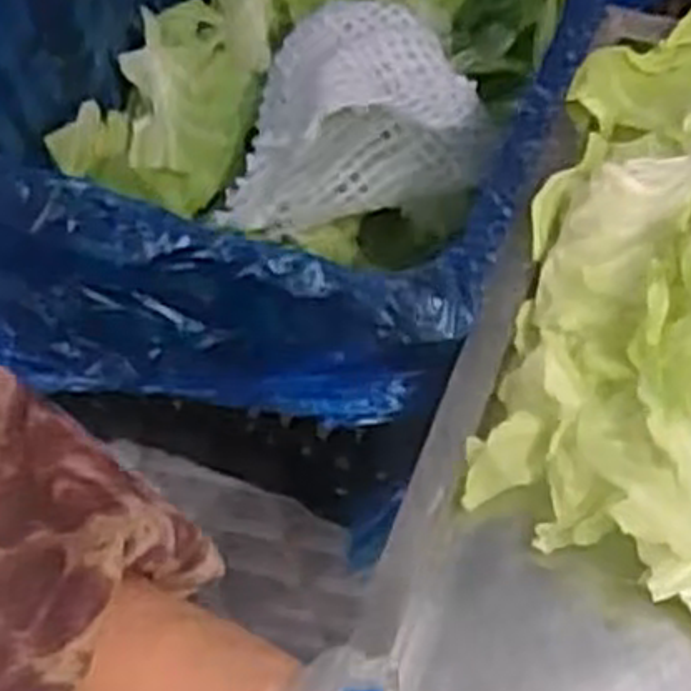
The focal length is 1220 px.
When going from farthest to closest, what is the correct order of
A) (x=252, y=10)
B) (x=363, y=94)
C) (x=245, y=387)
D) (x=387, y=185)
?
(x=252, y=10) → (x=387, y=185) → (x=363, y=94) → (x=245, y=387)

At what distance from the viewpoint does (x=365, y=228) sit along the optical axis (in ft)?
2.635

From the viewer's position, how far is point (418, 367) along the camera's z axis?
0.566 metres

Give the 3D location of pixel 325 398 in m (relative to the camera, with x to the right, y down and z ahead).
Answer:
(-0.009, 0.026, 0.582)

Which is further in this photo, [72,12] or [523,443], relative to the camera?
[72,12]

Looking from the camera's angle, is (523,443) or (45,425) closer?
(45,425)

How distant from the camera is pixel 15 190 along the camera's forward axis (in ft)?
1.920

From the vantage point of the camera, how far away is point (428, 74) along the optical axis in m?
0.708

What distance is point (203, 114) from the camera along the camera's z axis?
0.832 meters

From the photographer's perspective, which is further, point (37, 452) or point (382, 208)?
point (382, 208)

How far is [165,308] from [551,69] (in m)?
0.226

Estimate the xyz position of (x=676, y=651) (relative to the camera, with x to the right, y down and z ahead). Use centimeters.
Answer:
(13.6, 12.6, 48.5)

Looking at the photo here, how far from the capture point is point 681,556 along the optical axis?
1.511 feet

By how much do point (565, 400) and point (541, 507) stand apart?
57 mm

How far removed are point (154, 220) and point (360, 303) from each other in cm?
10.4

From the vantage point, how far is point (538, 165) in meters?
0.583

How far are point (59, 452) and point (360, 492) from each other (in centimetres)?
46.1

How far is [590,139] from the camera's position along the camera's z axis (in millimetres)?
580

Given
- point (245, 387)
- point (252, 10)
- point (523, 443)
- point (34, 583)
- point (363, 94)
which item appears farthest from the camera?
point (252, 10)

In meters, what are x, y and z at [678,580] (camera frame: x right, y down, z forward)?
(0.132, 0.093, 0.468)

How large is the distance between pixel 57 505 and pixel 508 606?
0.244 metres

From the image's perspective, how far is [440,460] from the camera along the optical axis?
0.519 m

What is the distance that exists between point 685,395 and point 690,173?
110 millimetres
